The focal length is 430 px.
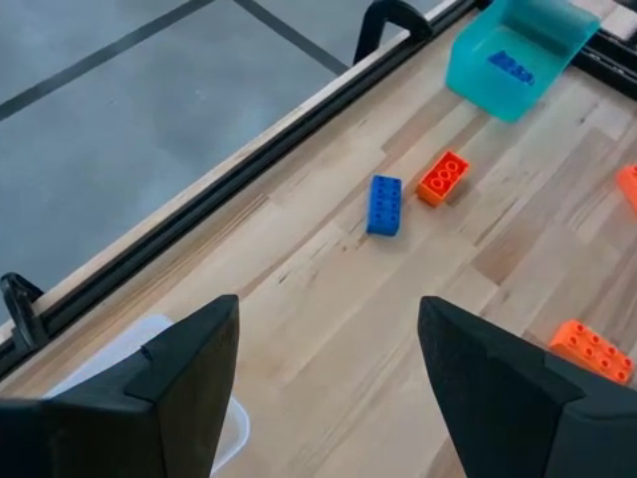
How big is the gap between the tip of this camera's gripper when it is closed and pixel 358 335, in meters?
0.32

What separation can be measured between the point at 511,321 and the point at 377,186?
19.3 cm

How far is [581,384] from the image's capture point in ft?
0.22

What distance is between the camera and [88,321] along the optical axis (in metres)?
0.39

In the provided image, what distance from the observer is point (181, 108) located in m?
1.69

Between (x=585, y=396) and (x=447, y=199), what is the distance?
1.483 feet

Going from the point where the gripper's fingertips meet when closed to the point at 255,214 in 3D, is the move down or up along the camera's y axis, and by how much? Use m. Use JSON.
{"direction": "up", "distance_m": 0.047}

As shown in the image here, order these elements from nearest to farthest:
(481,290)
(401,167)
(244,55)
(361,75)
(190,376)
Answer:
(190,376), (481,290), (401,167), (361,75), (244,55)

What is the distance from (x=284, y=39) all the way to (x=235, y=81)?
1.083 feet

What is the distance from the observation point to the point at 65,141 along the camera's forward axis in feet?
5.17

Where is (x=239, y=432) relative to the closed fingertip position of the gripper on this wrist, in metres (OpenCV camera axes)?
(-0.073, 0.146, 0.255)

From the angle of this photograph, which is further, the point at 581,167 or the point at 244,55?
the point at 244,55

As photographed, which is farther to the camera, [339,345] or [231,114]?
[231,114]

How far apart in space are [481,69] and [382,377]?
384mm

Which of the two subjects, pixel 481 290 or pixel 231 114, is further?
pixel 231 114

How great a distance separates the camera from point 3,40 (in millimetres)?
1779

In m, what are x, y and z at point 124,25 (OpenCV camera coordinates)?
(-0.872, -0.954, 1.878)

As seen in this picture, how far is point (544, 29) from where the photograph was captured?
0.61 m

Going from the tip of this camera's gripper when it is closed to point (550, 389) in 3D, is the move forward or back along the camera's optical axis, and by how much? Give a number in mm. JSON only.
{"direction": "back", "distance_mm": 45}

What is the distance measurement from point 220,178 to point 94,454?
1.444 ft

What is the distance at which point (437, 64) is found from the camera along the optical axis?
59.8 cm

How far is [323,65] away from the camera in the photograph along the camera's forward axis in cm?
184.7

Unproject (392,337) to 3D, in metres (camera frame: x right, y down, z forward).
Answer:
(0.070, 0.095, 0.417)

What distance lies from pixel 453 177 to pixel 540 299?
0.16 meters

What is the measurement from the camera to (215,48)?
1853 millimetres

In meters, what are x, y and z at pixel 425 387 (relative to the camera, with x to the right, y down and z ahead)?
(0.098, 0.136, 0.398)

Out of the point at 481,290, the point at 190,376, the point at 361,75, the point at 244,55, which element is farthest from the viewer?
the point at 244,55
